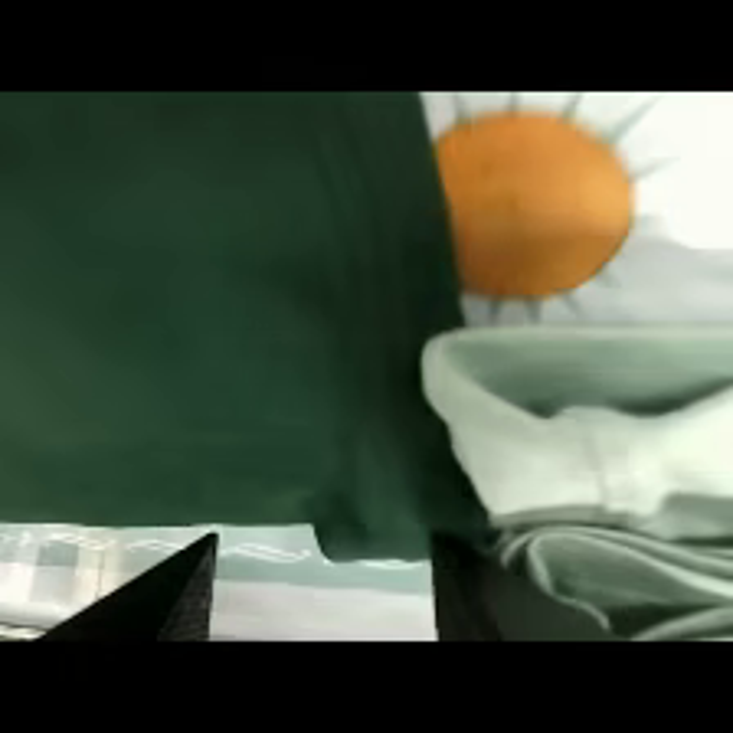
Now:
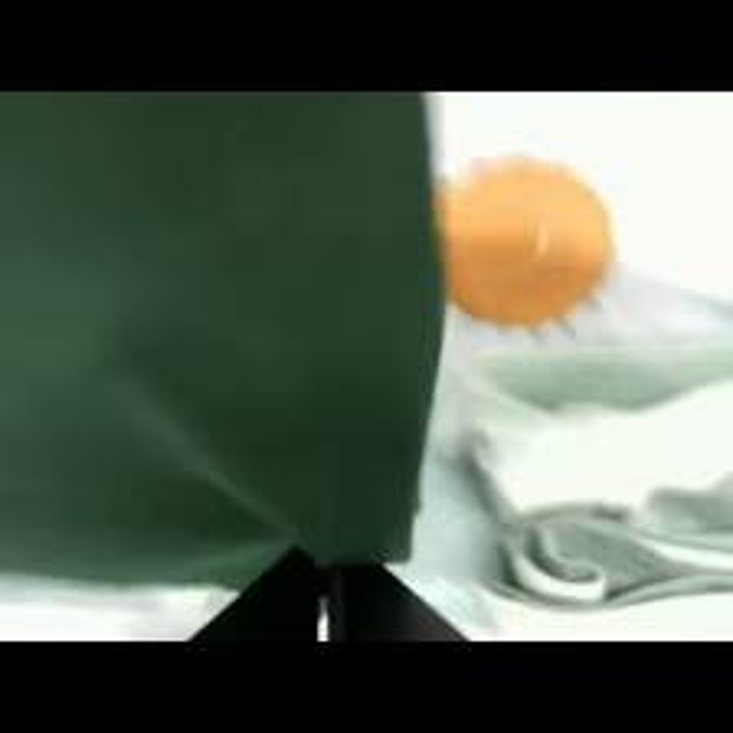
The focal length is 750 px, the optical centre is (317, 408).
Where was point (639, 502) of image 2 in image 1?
[647, 494]
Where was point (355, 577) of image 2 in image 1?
on the gripper
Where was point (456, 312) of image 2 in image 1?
moved
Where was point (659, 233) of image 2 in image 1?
out of view
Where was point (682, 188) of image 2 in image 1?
out of view
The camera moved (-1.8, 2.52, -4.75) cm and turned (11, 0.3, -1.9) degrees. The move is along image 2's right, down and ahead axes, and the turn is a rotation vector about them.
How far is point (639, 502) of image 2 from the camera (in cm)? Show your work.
Same point in image 1: (647, 494)
Lens distortion: small
With the camera's turn undone = (647, 494) rotated by (-11, -0.3, 1.9) degrees = (651, 656)
Parallax in y = 656 − 502 = 154 px
Pixels from centre = 656 − 408 = 248 px
Depth = (focal length × move down − pixels from centre × move ahead) / parallax = (750 × 2.52 − 248 × (-4.75)) / 154 = (1890 − (-1178)) / 154 = 3068 / 154 = 19.9 cm
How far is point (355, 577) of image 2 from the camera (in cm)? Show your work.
Same point in image 1: it moves with the camera, so can't triangulate
Estimated depth ≈ 16.2 cm
